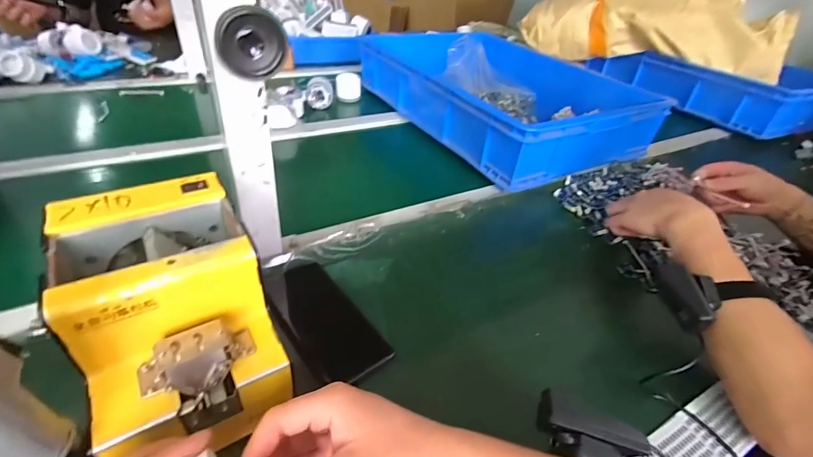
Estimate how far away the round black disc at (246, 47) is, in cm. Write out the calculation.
Endpoints: (251, 4), (251, 79)
Physical size ≈ 6.0 cm
Size in the image = 79 − 4 = 75 px
Focal length ≈ 390 px
Depth = focal length × physical size / size in the image = 390 × 6.0 / 75 = 31.2 cm
